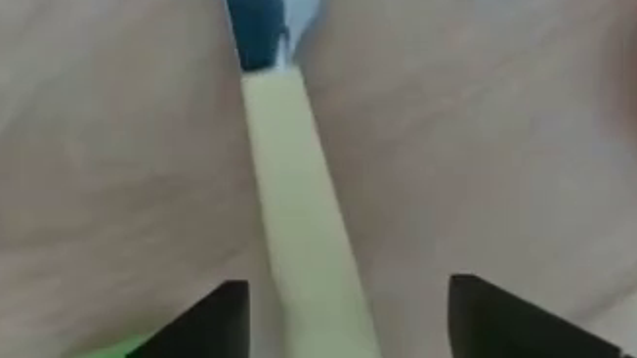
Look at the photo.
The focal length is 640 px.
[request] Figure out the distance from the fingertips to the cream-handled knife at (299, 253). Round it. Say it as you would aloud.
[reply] One centimetre.
